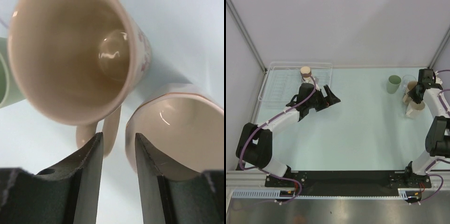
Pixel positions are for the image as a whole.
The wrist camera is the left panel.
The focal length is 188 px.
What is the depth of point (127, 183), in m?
0.30
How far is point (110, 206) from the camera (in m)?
0.33
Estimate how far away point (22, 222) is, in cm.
3.6
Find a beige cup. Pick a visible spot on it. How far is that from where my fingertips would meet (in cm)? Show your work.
Where the fingertips would meet: pixel (118, 137), depth ≈ 14.9 cm
Beige cup: pixel (70, 52), depth ≈ 18.1 cm
Forward = object depth − fingertip depth = 18.1 − 14.9 = 3.2 cm
Right of the fingertips ≈ -4.7 cm
Down from the fingertips ≈ -7.8 cm
Total distance = √(forward² + right² + down²) = √(3.2² + (-4.7)² + (-7.8)²) = 9.7 cm
